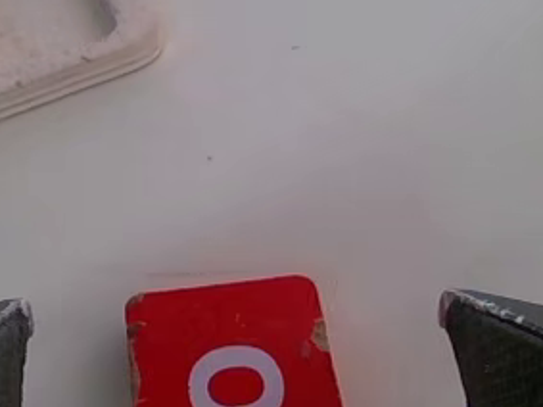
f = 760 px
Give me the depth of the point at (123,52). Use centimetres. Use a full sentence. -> Along the camera's viewing axis, the point at (123,52) is 16.3 centimetres out.
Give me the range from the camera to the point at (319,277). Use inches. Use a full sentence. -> The point at (319,277) lies at roughly 5.4 inches from the camera.
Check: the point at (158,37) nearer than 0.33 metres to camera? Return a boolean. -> True
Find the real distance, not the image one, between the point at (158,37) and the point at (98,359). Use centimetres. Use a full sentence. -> Between the point at (158,37) and the point at (98,359), the distance is 7.5 centimetres.
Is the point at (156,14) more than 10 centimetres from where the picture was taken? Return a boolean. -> True
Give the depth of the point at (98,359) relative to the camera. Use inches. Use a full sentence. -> The point at (98,359) appears at a camera distance of 5.0 inches.
